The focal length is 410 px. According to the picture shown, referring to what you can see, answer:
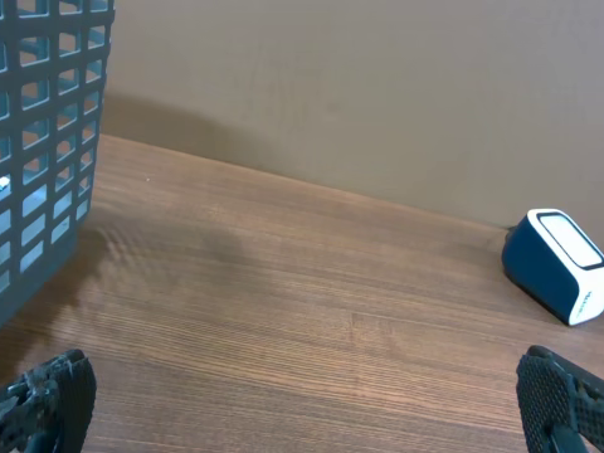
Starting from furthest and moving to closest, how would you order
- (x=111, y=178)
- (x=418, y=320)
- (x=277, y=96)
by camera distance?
1. (x=277, y=96)
2. (x=111, y=178)
3. (x=418, y=320)

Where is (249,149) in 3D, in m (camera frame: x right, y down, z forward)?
(-0.078, -0.115, 0.612)

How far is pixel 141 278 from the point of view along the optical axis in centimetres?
35.7

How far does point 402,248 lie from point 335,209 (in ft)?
0.35

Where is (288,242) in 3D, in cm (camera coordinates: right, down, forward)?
(-1.5, 1.8, 46.6)

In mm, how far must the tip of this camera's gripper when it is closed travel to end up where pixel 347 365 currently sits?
249

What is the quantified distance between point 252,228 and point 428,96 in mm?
308

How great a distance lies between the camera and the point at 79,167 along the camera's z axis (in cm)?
30.2

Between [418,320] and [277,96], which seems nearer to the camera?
[418,320]

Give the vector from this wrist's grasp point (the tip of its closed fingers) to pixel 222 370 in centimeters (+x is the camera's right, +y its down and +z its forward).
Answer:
(-5.8, 7.1, 20.1)

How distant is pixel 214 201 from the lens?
19.85 inches

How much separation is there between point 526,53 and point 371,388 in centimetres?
47.8

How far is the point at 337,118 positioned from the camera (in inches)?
22.97

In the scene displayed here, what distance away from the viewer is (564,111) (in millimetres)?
564

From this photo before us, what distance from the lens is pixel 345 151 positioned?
60.8 cm

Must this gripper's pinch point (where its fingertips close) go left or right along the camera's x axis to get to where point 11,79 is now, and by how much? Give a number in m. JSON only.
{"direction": "left", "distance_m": 0.138}

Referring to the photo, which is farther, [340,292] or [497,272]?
[497,272]

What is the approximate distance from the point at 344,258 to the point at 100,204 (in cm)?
27.3

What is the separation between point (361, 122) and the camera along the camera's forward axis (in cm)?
58.5

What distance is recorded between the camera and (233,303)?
358 millimetres

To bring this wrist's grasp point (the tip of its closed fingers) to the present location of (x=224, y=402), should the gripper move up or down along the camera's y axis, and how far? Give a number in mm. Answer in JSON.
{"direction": "down", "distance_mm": 84}

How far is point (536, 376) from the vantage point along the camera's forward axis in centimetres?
8.4

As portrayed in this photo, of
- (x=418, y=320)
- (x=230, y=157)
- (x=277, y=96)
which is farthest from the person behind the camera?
(x=230, y=157)

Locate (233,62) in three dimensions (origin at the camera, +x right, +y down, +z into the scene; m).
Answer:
(-0.093, -0.222, 0.551)

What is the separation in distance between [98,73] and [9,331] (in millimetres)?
190

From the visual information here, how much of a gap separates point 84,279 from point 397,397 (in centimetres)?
27.0

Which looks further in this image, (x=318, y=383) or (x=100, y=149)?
(x=100, y=149)
